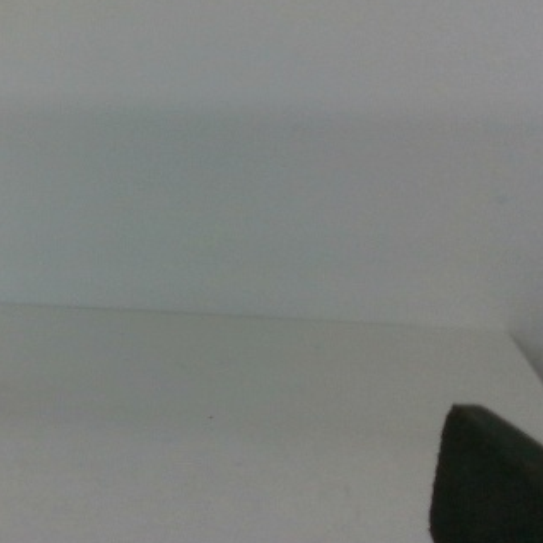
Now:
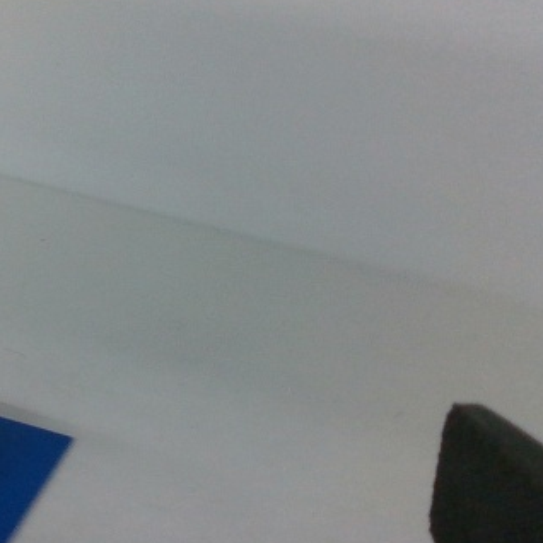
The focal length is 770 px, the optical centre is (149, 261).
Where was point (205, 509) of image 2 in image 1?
[33, 529]
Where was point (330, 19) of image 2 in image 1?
[87, 101]
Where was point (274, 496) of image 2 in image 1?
[96, 505]
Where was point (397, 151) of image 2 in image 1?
[168, 203]
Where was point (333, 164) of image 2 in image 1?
[119, 225]
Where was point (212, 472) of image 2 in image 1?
[38, 498]
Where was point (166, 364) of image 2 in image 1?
out of view
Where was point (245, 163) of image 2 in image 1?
[42, 237]
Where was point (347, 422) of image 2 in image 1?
[158, 434]
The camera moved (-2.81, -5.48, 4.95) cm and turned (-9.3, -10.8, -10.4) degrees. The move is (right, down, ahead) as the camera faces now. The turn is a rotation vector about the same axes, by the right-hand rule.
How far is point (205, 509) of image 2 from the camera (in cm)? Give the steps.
In image 1: (33, 529)
Lens distortion: small
Without the rotation = (33, 529) rotated by (9.3, 10.8, 10.4) degrees = (147, 382)
Parallax in y = 382 - 509 = -127 px
Pixels from centre = 382 - 261 = 121 px
Depth = (focal length * move down - pixels from centre * move ahead) / parallax = (770 * (-5.48) - 121 * 4.95) / (-127) = (-4219.6 - 598.95) / (-127) = -4818.55 / (-127) = 37.9 cm
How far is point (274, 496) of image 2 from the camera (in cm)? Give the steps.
In image 1: (96, 505)
Lens distortion: small
Without the rotation = (96, 505) rotated by (9.3, 10.8, 10.4) degrees = (210, 373)
Parallax in y = 373 - 496 = -123 px
Pixels from centre = 373 - 261 = 112 px
Depth = (focal length * move down - pixels from centre * move ahead) / parallax = (770 * (-5.48) - 112 * 4.95) / (-123) = (-4219.6 - 554.4) / (-123) = -4774 / (-123) = 38.8 cm
